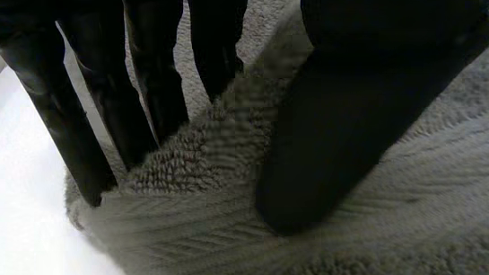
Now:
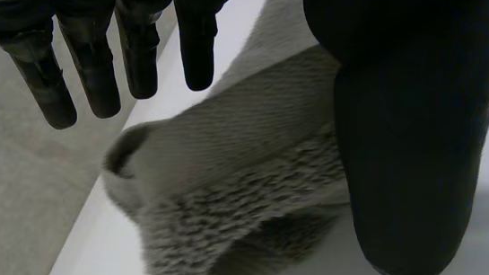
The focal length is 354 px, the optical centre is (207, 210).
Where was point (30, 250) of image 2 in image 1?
out of view
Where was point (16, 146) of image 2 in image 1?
out of view
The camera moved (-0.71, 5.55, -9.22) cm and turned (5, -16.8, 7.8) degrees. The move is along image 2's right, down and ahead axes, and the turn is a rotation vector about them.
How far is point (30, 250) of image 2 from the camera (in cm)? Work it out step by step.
Match in image 1: out of view, so can't triangulate
Depth ≈ 64.7 cm
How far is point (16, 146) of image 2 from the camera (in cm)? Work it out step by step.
Match in image 1: out of view, so can't triangulate
Depth ≈ 65.3 cm
